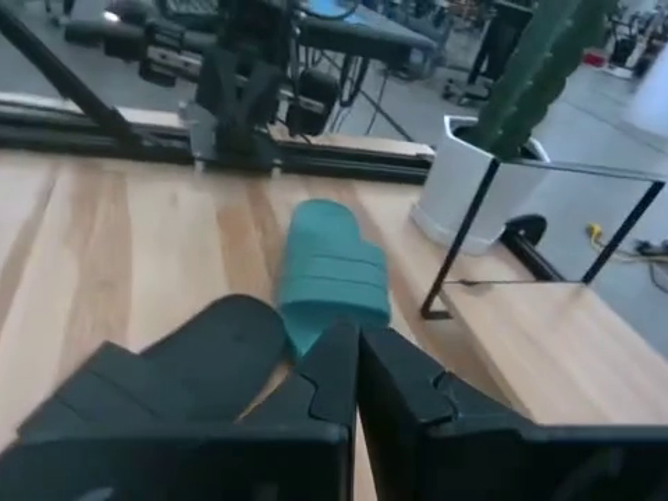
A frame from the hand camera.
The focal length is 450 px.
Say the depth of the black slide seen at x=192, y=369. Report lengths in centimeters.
30.9 centimeters
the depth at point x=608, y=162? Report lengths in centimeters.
423.3 centimeters
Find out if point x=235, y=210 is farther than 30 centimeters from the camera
Yes
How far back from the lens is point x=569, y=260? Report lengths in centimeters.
266.6 centimeters
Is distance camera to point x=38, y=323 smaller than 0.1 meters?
No
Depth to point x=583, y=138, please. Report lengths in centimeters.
470.7 centimeters
